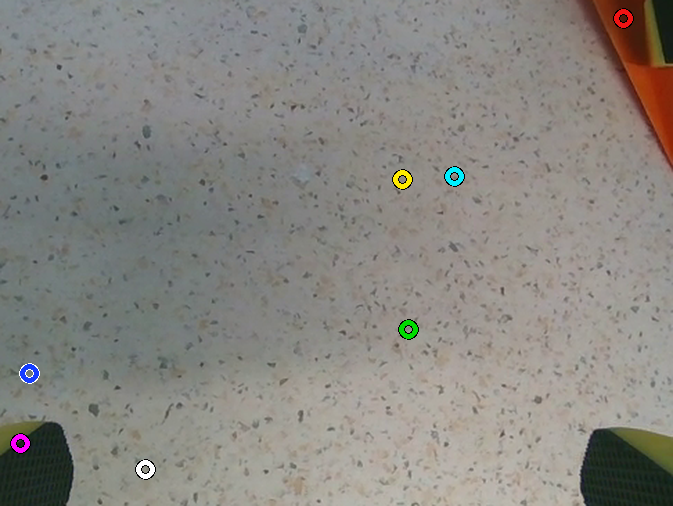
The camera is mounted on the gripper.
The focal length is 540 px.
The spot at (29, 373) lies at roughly 7.0 in from the camera.
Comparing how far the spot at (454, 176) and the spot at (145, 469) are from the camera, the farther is the spot at (454, 176).
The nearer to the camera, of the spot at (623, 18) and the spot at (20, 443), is the spot at (20, 443).
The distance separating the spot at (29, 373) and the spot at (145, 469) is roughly 2.0 in.
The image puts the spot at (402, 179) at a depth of 9.4 in.
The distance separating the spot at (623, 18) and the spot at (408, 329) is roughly 8.3 in.
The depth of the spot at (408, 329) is 8.8 in.
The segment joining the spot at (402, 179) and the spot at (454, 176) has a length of 1.0 in.
